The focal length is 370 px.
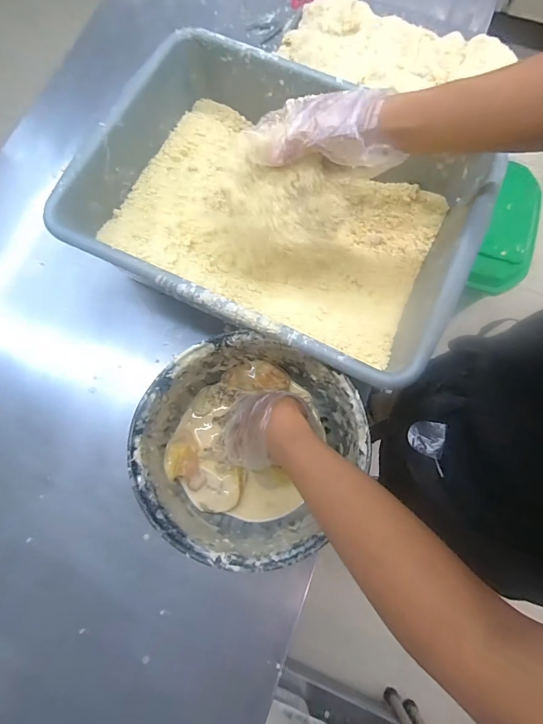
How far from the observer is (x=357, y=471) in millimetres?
330

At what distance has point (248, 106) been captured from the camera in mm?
535

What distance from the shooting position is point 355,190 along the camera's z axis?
54.4 centimetres

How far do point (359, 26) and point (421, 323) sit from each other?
20.35 inches

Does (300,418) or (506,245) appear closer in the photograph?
(300,418)

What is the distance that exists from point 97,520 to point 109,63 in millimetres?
799

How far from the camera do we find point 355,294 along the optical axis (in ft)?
1.633

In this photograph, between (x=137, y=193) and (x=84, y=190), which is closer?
(x=84, y=190)

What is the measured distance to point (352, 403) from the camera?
14.97 inches

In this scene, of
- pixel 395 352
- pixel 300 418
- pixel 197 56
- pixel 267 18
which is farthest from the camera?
pixel 267 18

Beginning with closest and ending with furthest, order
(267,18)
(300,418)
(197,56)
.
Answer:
(300,418) → (197,56) → (267,18)

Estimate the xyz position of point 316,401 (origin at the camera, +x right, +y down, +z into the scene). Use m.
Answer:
(0.060, 0.052, 0.488)

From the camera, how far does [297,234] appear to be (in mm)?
429

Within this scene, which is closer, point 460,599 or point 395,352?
point 460,599

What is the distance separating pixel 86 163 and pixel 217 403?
0.329 meters

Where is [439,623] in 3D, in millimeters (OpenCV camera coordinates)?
(107, 167, 234)

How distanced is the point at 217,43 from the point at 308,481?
0.553m

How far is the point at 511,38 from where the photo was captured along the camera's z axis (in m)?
1.694

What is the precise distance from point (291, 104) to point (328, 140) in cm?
7.3

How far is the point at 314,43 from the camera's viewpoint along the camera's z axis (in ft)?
1.806

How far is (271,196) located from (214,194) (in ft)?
0.469

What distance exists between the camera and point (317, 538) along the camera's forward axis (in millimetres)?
346

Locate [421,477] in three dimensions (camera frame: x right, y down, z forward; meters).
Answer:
(0.168, 0.129, 0.411)
